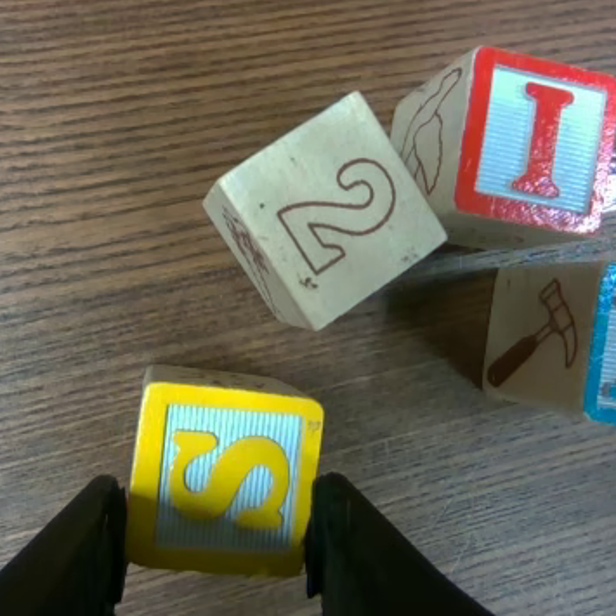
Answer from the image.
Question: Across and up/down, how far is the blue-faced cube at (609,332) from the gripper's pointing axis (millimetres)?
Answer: Move 71 mm right and 23 mm up.

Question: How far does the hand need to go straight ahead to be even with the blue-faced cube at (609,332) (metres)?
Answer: 0.019 m along the approach axis.

